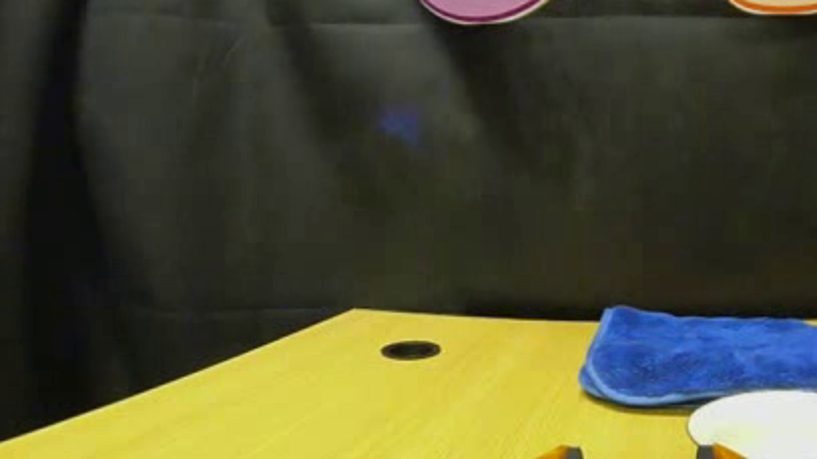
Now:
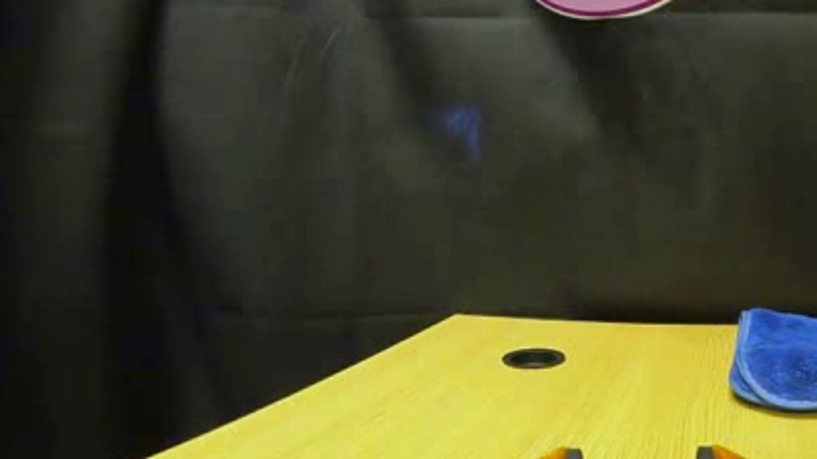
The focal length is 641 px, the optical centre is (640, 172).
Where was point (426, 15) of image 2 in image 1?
[324, 21]
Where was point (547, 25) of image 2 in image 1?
[434, 30]
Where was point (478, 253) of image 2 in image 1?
[372, 250]
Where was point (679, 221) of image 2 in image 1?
[556, 220]
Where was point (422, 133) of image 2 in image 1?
[318, 135]
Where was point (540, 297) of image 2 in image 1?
[432, 293]
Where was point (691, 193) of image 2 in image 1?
[567, 193]
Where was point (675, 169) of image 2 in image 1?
[551, 169]
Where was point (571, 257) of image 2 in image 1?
[456, 254]
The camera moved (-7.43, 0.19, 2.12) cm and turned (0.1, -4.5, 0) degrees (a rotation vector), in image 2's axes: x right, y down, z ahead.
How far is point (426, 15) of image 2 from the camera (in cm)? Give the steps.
In image 1: (324, 21)
Lens distortion: too large to triangulate
Depth by eye ≈ 64.0 cm
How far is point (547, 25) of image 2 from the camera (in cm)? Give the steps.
In image 1: (434, 30)
Lens distortion: too large to triangulate
Depth by eye ≈ 63.9 cm
